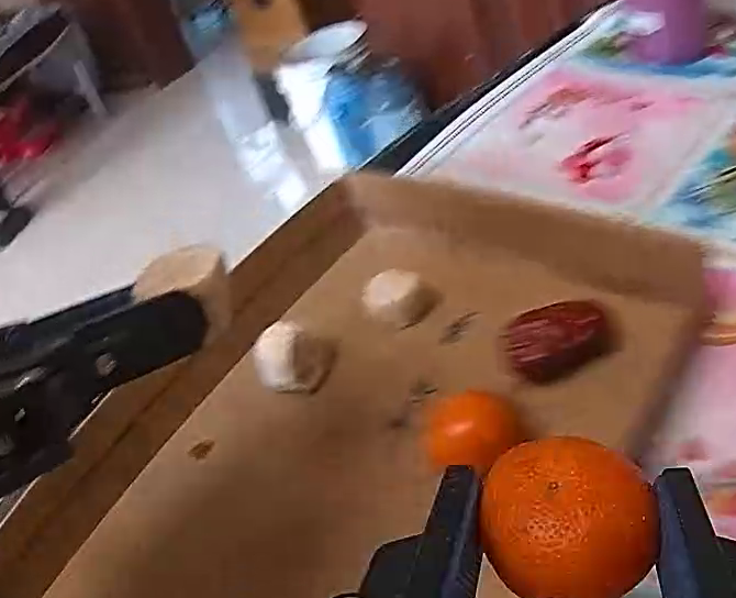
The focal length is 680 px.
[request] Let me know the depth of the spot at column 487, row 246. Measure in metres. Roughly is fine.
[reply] 0.32 m
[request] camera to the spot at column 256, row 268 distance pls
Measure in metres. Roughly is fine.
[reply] 0.33 m
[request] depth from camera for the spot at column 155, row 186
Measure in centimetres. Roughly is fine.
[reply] 248 cm
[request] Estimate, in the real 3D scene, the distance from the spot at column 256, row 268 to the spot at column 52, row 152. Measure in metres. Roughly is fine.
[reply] 3.65 m
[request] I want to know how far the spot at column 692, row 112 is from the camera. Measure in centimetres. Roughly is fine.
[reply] 36 cm
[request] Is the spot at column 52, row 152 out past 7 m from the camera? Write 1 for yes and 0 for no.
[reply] 0
